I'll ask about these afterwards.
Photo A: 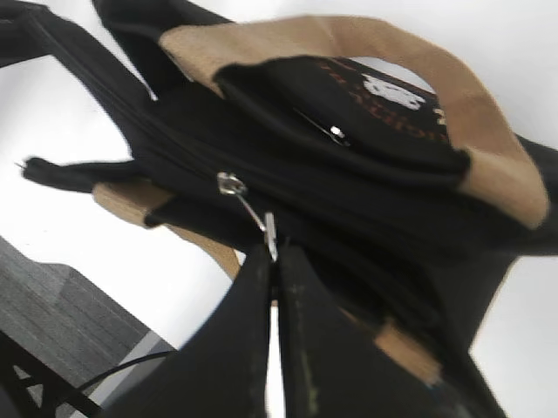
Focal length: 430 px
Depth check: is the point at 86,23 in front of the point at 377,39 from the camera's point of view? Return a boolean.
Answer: False
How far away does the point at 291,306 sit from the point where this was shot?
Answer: 8.7 cm.
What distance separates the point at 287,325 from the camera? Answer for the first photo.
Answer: 8.6 cm.
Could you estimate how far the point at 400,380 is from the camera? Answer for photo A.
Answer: 6.3 cm.
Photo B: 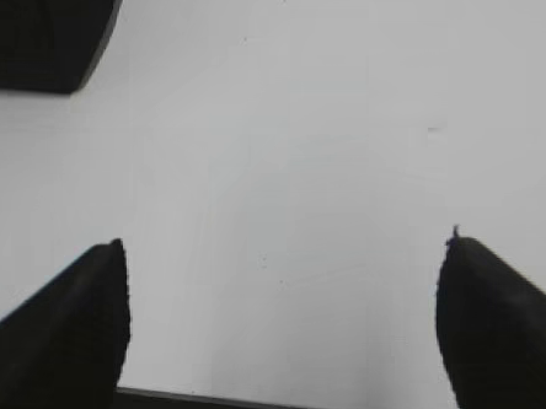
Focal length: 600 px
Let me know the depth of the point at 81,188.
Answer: 35.8 cm.
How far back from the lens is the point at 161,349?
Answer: 31.8 cm.
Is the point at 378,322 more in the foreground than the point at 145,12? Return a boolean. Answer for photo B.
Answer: True
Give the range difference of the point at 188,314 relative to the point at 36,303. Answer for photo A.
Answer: -108.1 cm.
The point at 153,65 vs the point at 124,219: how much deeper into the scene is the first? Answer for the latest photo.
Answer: 5.3 cm.
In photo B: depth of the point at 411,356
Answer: 32.2 cm.
